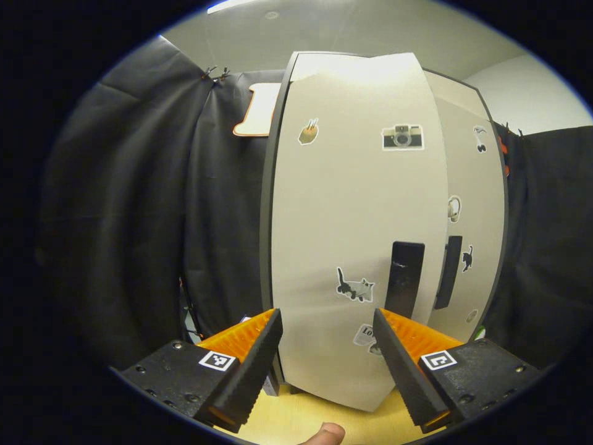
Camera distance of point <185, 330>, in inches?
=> 25.5
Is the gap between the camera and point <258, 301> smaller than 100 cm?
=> Yes.
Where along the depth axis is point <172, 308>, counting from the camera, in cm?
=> 53.7
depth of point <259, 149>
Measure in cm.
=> 65.1
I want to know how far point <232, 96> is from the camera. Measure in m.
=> 0.634
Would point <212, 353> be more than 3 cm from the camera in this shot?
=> Yes.
